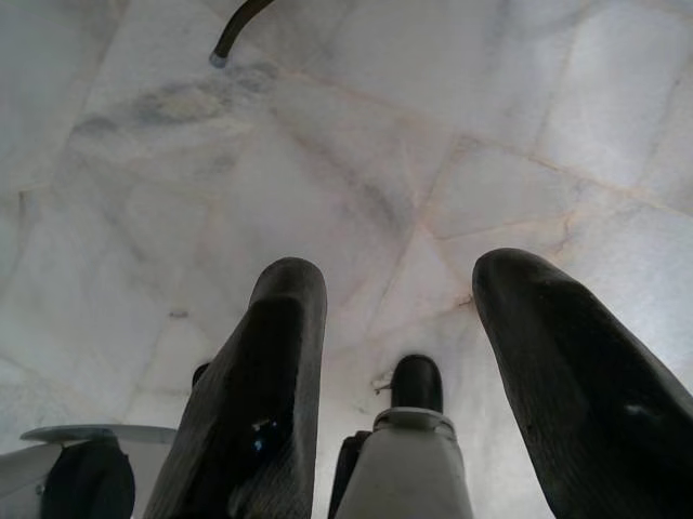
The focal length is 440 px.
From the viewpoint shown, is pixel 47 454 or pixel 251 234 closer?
pixel 47 454

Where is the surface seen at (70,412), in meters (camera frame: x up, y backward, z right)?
(-0.257, -0.720, -0.453)

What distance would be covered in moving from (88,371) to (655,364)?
826mm

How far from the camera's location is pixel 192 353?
2.256 feet

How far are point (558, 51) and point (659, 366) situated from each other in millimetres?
697

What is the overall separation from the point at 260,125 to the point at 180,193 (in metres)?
0.172

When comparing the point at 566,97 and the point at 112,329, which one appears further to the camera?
the point at 112,329

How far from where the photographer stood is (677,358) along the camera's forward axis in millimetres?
579

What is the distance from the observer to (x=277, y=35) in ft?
2.328

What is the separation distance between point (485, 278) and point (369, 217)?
0.563 metres

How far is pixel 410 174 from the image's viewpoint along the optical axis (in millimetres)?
652

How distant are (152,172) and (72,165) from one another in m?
0.170

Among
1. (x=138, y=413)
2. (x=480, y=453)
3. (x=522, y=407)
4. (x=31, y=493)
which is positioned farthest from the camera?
(x=138, y=413)

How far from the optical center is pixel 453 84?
25.63 inches

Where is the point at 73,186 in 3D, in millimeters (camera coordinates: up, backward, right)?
(123, -769, -481)

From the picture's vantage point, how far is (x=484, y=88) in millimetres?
642

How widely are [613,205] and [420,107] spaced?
0.305 metres

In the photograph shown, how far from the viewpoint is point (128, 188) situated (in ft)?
2.428

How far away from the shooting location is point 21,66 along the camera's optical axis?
2.806 ft

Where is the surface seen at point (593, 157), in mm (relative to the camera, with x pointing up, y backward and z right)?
(139, -611, 347)

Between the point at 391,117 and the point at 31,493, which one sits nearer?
the point at 31,493

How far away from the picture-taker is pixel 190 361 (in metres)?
0.687

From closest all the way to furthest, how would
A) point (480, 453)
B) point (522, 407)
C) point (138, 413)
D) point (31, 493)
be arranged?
1. point (522, 407)
2. point (31, 493)
3. point (480, 453)
4. point (138, 413)
